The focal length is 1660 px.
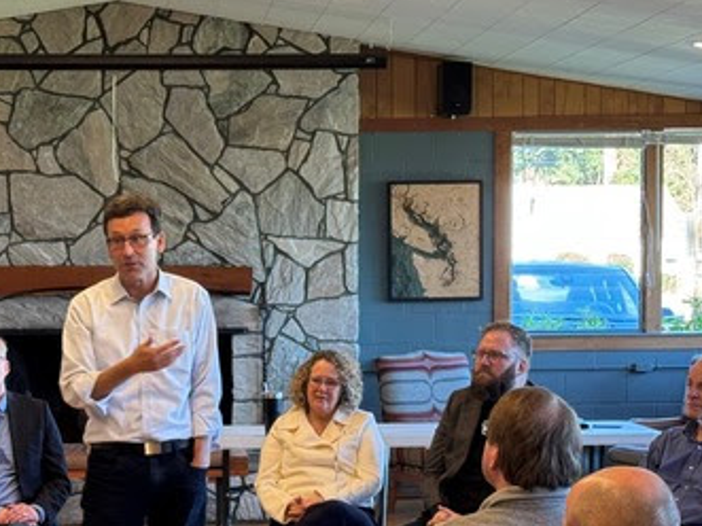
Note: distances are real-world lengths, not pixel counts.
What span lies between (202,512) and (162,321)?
55 cm

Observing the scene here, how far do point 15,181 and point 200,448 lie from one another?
486 centimetres

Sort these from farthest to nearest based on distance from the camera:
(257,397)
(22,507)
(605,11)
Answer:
(257,397), (605,11), (22,507)

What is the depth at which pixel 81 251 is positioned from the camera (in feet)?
29.7

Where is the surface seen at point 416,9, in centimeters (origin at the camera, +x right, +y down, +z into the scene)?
(32, -124, 824)

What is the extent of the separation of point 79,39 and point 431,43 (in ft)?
6.37

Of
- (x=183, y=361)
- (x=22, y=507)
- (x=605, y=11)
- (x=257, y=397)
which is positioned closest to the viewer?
(x=183, y=361)

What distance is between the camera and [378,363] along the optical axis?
31.2 ft

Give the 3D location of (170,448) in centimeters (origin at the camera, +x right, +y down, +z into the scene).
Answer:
(-49, 50, 444)

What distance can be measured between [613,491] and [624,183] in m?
7.84

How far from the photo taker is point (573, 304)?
10.1 metres

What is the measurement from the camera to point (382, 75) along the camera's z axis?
979 centimetres

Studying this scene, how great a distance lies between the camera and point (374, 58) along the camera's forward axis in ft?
26.6

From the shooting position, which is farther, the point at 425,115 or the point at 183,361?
the point at 425,115

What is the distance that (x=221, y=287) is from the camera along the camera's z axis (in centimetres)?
898

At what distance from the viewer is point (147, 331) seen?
4495 millimetres

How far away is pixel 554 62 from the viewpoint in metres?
9.37

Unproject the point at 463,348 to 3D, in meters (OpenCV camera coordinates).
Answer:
(0.66, 0.51, 9.82)

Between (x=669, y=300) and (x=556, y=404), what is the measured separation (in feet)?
23.2

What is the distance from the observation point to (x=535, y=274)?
1006 cm

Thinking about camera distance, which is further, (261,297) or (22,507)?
(261,297)

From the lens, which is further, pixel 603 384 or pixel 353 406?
pixel 603 384

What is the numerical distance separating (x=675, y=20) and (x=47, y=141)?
11.4ft
